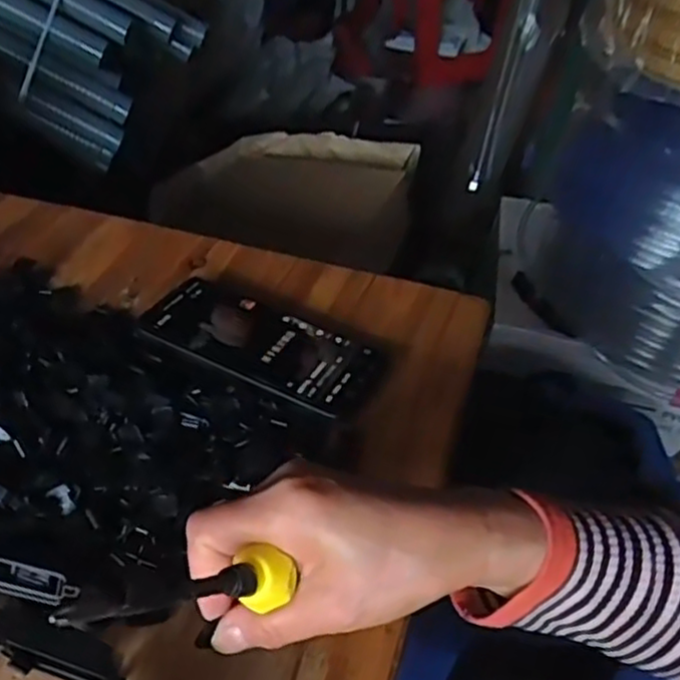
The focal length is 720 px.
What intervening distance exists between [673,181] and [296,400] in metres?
0.608

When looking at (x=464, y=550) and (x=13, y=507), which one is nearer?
(x=464, y=550)

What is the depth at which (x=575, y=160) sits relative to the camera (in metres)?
1.134

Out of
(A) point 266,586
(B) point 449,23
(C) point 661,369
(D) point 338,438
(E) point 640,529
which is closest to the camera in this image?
(A) point 266,586

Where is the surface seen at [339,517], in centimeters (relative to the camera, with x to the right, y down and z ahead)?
(-0.1, 6.8, 27.1)

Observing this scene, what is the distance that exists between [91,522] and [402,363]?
0.237 meters

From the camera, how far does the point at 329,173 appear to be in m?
1.121

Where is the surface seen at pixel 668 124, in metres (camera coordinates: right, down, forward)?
(0.333, -0.216, 0.822)

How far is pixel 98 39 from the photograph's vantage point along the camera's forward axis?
2.751 feet

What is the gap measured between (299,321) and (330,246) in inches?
29.01

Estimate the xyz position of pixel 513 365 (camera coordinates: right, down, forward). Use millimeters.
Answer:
(220, 38, 969)

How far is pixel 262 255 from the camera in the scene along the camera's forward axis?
594 mm

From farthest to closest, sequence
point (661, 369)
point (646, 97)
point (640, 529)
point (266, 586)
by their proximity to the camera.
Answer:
point (661, 369) → point (646, 97) → point (640, 529) → point (266, 586)

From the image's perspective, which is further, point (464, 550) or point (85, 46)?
point (85, 46)

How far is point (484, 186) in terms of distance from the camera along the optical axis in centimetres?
127.9

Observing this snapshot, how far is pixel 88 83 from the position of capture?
2.750ft

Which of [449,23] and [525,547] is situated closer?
[525,547]

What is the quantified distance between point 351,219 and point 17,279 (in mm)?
714

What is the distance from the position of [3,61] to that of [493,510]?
780 mm

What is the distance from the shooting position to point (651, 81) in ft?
2.622

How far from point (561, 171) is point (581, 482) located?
57.0 centimetres

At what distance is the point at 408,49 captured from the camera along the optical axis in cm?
249.7

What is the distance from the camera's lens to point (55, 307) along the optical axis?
51.3cm
